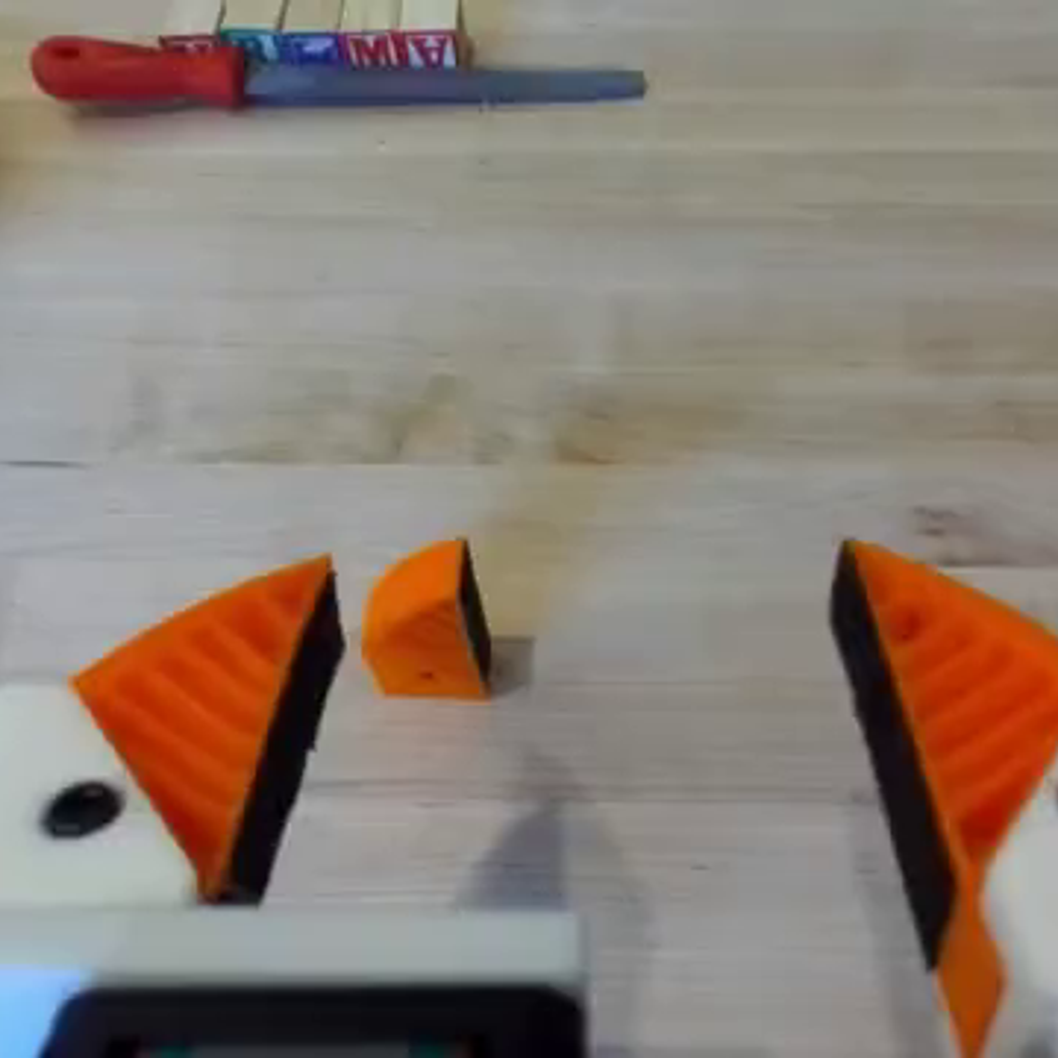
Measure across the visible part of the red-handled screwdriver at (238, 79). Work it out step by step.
True size: about 28.1 cm
Edges: (33, 67), (593, 101)
Size in pixels = sqrt((593 - 33)^2 + (101 - 67)^2) = 561 px
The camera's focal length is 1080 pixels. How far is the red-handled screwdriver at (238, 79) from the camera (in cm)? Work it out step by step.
Depth = focal length * true size / size in pixels = 1080 * 28.1 / 561 = 54.1 cm
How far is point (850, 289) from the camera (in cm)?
48.1
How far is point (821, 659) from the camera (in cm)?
39.3
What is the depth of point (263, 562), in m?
0.421
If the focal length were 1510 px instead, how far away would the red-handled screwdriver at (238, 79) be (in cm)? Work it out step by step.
Depth = focal length * true size / size in pixels = 1510 * 28.1 / 561 = 75.6 cm
